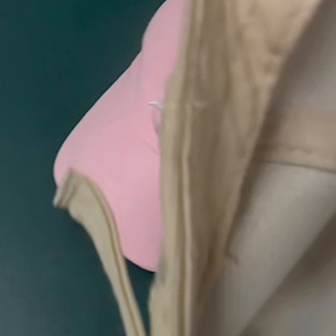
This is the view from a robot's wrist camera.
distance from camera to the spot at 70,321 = 31 cm.
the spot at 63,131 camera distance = 39 cm.
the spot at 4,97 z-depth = 40 cm.
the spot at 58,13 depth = 48 cm.
